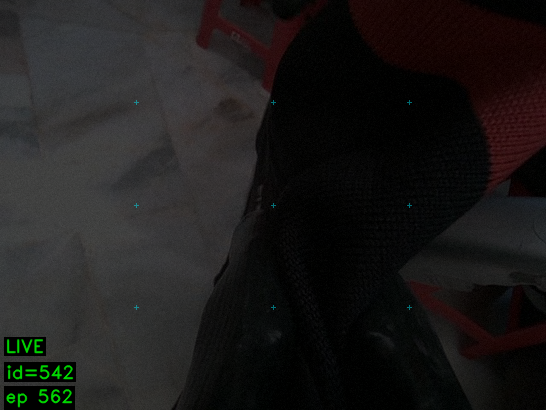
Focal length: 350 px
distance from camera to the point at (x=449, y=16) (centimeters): 5.4
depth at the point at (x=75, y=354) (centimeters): 70.4
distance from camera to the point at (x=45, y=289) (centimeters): 73.9
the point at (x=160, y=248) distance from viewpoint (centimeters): 83.9
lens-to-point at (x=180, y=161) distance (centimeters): 95.0
